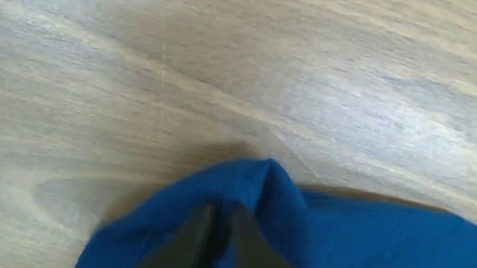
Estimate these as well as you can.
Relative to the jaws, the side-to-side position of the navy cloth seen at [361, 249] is 5.2 cm to the right.
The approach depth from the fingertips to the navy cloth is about 0.9 cm.
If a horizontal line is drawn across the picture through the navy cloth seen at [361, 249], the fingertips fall above it.
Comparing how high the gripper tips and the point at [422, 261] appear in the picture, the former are higher.
